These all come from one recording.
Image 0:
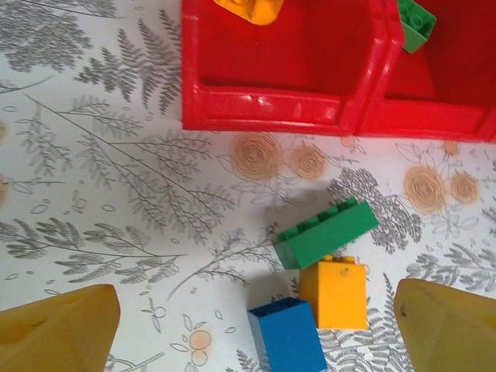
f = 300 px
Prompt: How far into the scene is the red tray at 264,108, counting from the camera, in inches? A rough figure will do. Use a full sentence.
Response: The camera depth at the red tray at 264,108 is 8 inches.

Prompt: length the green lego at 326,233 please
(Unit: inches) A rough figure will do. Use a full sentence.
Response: Taking its longest dimension, the green lego at 326,233 measures about 3 inches.

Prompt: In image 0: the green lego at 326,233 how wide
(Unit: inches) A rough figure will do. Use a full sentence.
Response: The real width of the green lego at 326,233 is roughly 1 inch.

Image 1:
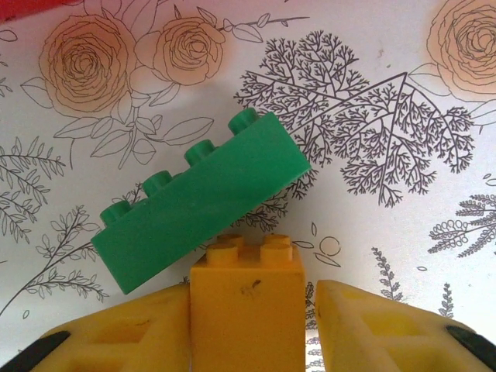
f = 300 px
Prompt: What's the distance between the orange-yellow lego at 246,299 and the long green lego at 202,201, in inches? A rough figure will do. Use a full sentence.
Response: The 3D distance between the orange-yellow lego at 246,299 and the long green lego at 202,201 comes to 1 inch.

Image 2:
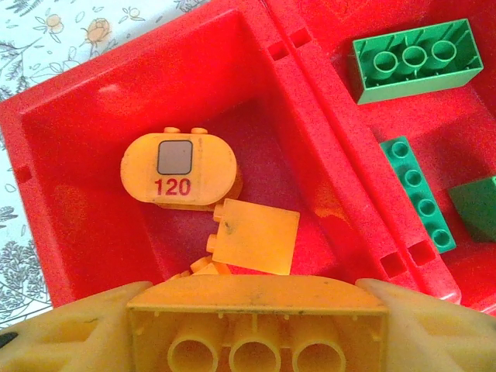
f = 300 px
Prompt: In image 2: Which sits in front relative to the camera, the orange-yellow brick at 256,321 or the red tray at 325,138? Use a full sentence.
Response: Comparing how far the orange-yellow brick at 256,321 and the red tray at 325,138 are from the camera, the nearer is the orange-yellow brick.

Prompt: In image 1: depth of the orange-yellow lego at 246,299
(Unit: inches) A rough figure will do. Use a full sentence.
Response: The estimated depth of the orange-yellow lego at 246,299 from the camera is 3 inches.

